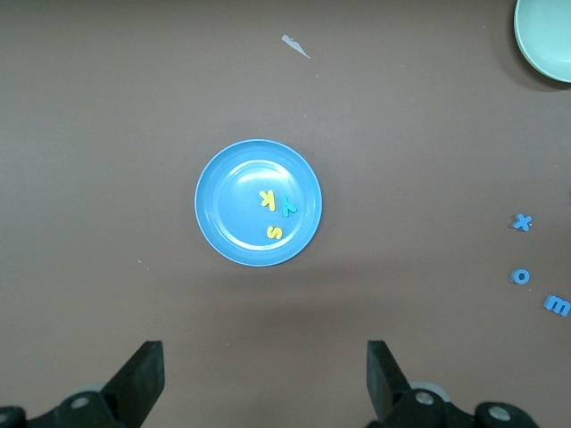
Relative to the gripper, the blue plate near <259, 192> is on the left.
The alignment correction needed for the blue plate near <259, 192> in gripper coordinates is 3.7 cm left and 6.9 cm up.
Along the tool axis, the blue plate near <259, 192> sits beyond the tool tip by 39.3 cm.
